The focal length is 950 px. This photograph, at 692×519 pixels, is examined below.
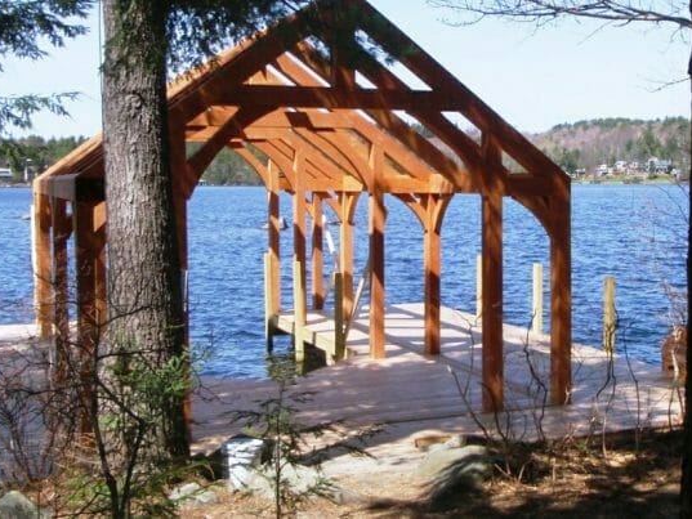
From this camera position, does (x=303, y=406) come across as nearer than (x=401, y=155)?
Yes

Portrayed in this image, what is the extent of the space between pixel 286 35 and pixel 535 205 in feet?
9.24

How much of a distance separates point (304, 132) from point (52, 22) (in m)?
4.09

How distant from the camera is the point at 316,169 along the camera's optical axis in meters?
14.3

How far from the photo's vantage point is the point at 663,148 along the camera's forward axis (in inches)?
395

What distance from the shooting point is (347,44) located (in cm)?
740

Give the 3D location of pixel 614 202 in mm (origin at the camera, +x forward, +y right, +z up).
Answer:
(74736, 21310, 4509)

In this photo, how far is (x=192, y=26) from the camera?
21.3 ft

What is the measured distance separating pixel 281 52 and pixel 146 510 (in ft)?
15.5

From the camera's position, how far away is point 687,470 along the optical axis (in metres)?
3.40

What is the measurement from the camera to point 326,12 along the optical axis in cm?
723

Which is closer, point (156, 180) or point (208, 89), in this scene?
point (156, 180)

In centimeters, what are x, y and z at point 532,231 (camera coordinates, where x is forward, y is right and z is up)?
(5166, 1025, 156)

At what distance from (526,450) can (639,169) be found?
18.6 ft

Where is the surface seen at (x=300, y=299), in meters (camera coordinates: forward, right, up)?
(14.44, -0.69, -0.61)

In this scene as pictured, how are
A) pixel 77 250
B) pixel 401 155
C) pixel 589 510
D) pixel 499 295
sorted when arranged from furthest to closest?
1. pixel 401 155
2. pixel 499 295
3. pixel 77 250
4. pixel 589 510

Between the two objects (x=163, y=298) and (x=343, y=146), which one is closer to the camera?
(x=163, y=298)

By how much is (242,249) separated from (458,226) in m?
21.8

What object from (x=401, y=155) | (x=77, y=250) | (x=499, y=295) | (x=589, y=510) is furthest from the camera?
(x=401, y=155)

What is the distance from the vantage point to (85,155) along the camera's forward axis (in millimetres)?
8389

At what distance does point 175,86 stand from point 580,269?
71.2 feet

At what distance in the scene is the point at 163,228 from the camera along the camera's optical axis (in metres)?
6.18

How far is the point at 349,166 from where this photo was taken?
38.6ft
